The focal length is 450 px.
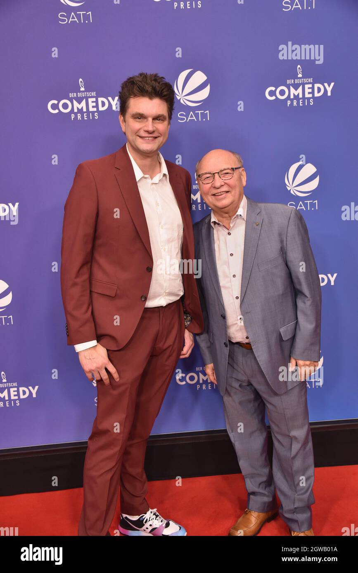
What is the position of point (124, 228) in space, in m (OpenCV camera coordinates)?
(-0.25, -0.27, 2.08)

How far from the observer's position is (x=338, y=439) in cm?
307

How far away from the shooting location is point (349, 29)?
269cm

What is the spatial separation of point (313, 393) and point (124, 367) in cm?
155

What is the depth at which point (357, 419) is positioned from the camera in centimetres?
312

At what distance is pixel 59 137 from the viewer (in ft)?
8.78

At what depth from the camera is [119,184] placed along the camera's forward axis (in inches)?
81.7

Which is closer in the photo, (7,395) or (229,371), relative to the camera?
(229,371)

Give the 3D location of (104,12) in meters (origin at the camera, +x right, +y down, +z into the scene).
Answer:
(-0.43, -1.60, 2.59)

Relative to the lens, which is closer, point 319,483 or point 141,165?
point 141,165

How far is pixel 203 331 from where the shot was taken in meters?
2.51

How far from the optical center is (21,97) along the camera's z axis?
8.59 feet

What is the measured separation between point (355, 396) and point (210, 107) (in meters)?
2.18

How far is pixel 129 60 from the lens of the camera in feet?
8.61

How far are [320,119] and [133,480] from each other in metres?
2.43

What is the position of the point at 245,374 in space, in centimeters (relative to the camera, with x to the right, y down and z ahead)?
(35, 47, 238)

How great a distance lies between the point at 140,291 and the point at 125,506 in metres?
1.33

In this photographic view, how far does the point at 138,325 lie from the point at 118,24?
1.77 meters

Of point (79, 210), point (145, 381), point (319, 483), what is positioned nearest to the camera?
point (79, 210)

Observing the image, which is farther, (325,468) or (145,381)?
(325,468)

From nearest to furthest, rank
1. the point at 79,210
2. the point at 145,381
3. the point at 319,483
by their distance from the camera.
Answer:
the point at 79,210 → the point at 145,381 → the point at 319,483

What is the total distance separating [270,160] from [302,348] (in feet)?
4.07

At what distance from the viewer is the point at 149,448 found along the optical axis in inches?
119
